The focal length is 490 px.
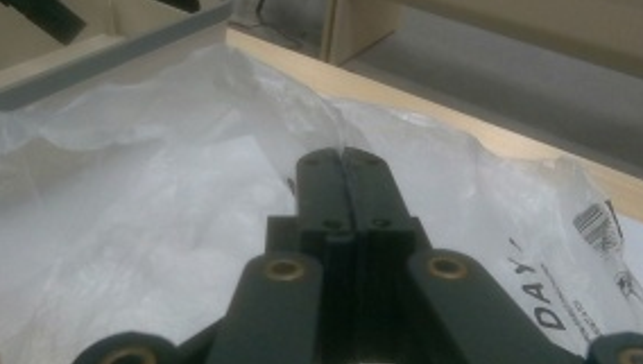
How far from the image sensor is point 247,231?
0.326 metres

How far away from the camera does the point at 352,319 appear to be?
8.3 cm

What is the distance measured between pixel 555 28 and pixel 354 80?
3.890 feet

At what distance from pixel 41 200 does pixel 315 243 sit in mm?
312

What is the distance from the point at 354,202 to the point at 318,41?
217.8 centimetres

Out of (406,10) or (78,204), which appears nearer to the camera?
(78,204)

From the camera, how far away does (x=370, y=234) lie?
0.266ft

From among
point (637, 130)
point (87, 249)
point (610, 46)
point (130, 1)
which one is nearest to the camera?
point (87, 249)

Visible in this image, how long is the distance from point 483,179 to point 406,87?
66.29 inches

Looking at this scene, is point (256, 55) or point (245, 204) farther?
point (256, 55)

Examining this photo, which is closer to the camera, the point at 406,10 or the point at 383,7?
the point at 383,7

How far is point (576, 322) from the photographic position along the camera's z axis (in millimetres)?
278

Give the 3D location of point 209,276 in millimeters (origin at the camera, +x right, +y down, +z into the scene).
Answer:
(-68, 57, 296)

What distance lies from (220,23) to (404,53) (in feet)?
6.191

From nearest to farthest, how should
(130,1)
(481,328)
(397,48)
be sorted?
(481,328) < (130,1) < (397,48)

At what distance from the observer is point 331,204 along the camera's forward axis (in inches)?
3.59

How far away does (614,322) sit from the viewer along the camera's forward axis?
27.1 centimetres

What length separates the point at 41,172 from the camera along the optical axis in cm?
34.8

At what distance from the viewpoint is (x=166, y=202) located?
1.108ft

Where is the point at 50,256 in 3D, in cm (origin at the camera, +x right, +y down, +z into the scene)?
(-16.6, 4.6, 29.5)

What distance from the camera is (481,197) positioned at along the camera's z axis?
1.076 ft

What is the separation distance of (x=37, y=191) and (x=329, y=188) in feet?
1.018

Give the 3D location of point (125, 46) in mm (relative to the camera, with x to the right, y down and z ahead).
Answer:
(-137, -95, 331)
